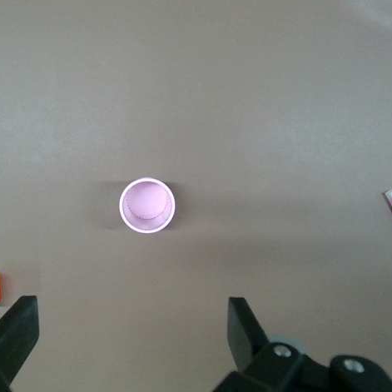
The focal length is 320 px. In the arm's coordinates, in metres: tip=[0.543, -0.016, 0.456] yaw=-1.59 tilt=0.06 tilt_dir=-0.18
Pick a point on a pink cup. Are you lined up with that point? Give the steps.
Pink cup: at (147, 205)
Where the gripper would land: (146, 225)
Error right in the picture ≈ 0.002 m
Error up in the picture ≈ 0.030 m
Picture right, in the arm's axes = (cos(yaw), sin(yaw)) = (cos(-1.59), sin(-1.59)) = (-0.019, -1.000)
Picture up, in the arm's axes = (-sin(yaw), cos(yaw)) = (1.000, -0.019)
Move = error right × picture right + error up × picture up = 0.002 × (-0.019, -1.000) + 0.030 × (1.000, -0.019) = (0.030, -0.003) m
Target = tip + move = (0.543, -0.016) + (0.030, -0.003) = (0.573, -0.019) m
Distance to move = √(0.030² + (-0.003)²) = 0.030 m
Lined up (within 0.02 m)? 0.030 ≥ 0.02, so no
